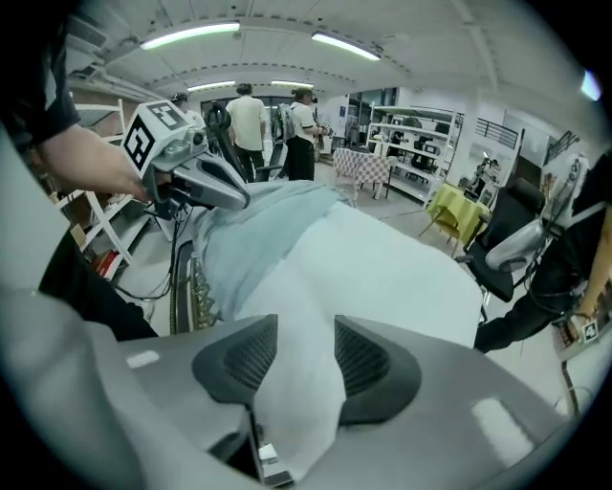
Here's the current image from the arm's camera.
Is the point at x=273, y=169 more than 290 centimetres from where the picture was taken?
no
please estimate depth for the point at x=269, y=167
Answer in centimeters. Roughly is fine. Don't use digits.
one hundred eighteen centimetres
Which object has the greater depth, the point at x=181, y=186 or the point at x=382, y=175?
the point at x=382, y=175
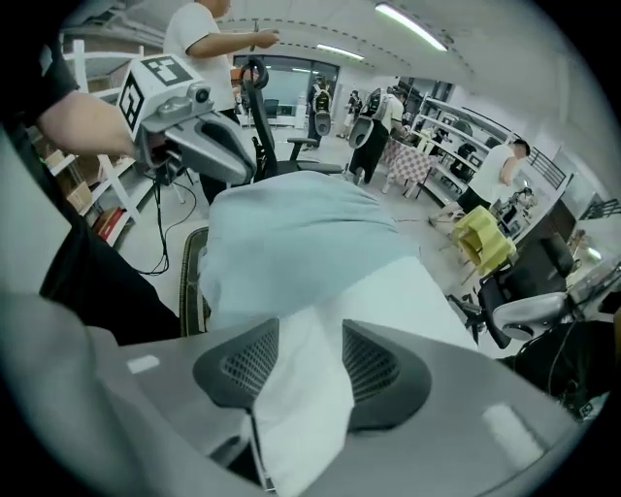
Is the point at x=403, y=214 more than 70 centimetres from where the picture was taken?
yes
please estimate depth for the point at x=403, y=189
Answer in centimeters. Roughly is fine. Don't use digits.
two hundred thirty-three centimetres
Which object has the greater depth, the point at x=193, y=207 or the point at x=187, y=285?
the point at x=193, y=207
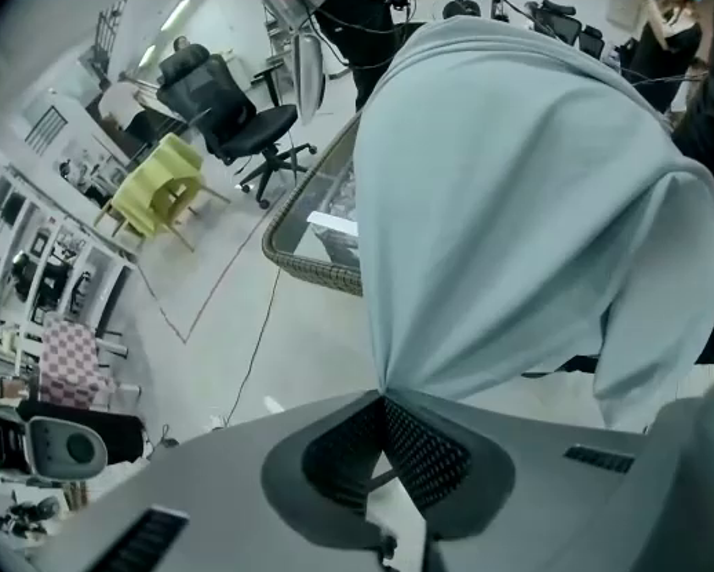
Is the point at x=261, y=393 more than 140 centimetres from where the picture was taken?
no
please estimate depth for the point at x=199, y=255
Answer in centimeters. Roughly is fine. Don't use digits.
one hundred forty-three centimetres
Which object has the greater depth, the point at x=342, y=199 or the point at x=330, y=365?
the point at x=330, y=365
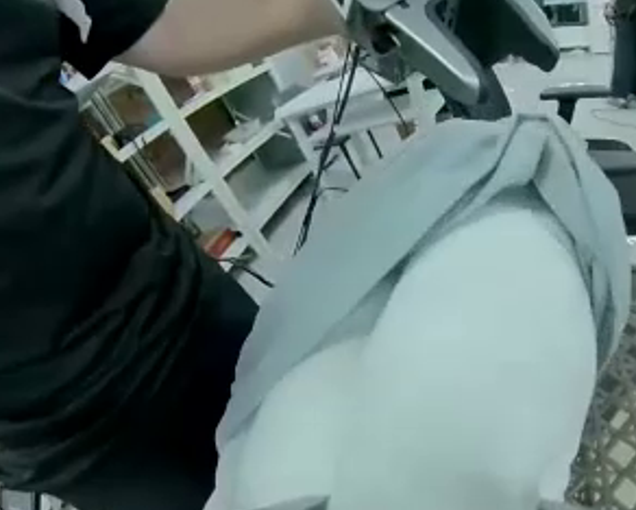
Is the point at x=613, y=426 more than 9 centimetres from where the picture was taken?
yes
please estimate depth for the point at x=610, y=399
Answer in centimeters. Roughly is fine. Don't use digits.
twenty-three centimetres
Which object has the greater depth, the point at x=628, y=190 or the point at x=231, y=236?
the point at x=231, y=236
